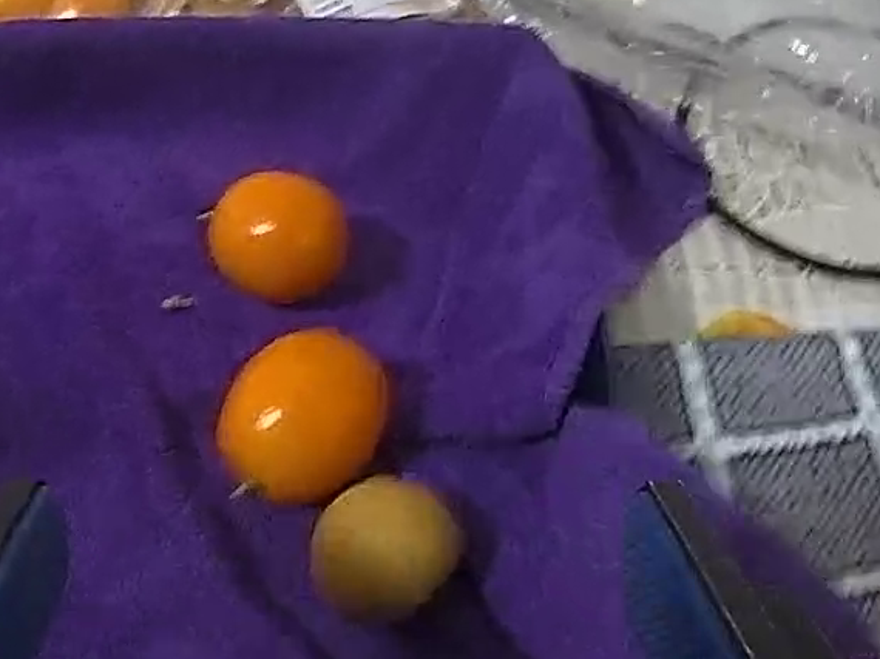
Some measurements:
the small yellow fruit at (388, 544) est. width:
2.8 centimetres
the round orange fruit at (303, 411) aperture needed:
3.1 centimetres
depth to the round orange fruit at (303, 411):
18.0 centimetres
